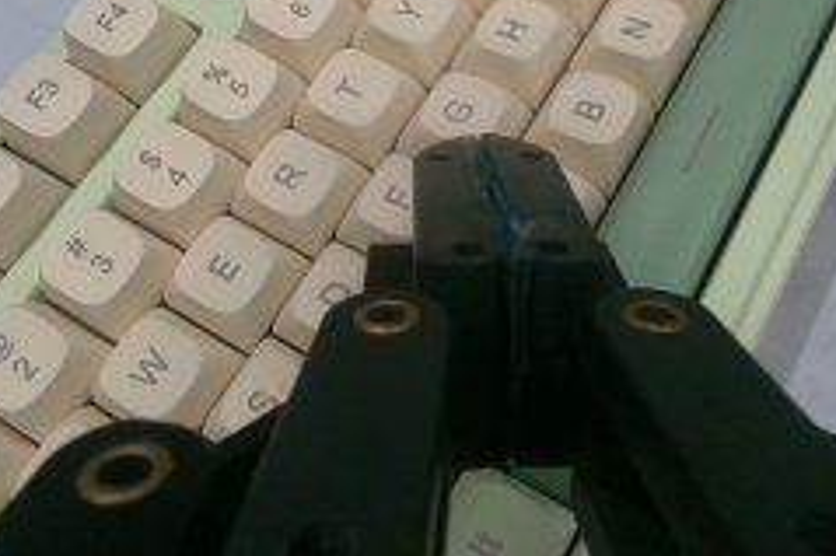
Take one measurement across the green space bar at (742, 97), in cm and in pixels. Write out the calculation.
Actual size ≈ 1.6 cm
Edges: (690, 71), (781, 116)
Apparent size = √((781 - 690)² + (116 - 71)²) = 102 px
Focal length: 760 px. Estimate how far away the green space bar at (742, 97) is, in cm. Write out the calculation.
Distance from the camera = focal length · actual size / apparent size = 760 · 1.6 / 102 = 11.9 cm
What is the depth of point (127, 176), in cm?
12.4
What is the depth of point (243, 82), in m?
0.131
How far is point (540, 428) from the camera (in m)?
0.087
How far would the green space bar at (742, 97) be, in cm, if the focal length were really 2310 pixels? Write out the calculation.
Distance from the camera = focal length · actual size / apparent size = 2310 · 1.6 / 102 = 36.2 cm
